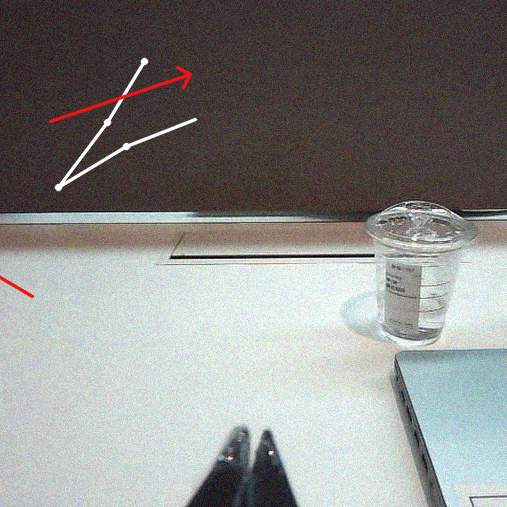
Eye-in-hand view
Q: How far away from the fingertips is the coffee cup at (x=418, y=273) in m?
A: 0.322 metres
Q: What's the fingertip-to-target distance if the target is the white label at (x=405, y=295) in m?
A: 0.332 metres
